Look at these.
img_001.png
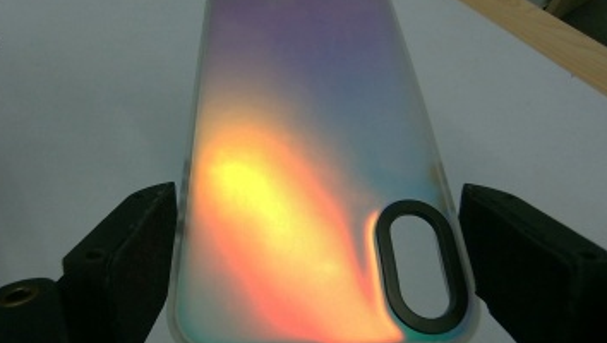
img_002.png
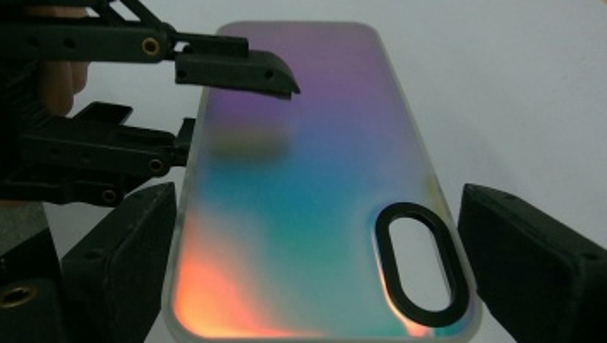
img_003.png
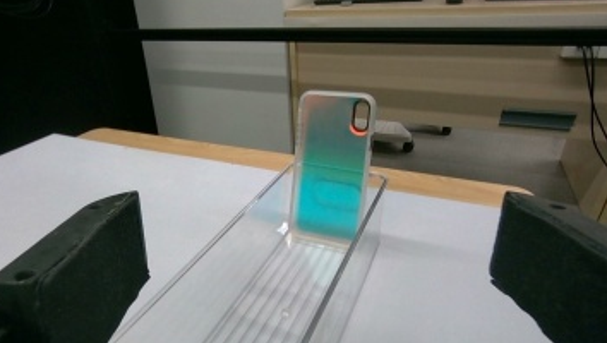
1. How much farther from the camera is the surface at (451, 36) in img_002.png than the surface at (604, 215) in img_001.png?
7.0 centimetres.
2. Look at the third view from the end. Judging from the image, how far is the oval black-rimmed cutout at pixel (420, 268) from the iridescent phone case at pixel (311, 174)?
17.7 centimetres.
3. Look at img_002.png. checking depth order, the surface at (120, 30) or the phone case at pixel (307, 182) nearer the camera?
The phone case at pixel (307, 182).
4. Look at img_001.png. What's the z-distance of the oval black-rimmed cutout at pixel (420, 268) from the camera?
23.9 centimetres.
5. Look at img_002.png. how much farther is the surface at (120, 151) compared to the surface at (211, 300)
5.6 centimetres.
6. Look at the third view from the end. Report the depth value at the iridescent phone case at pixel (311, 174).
8.9 centimetres.
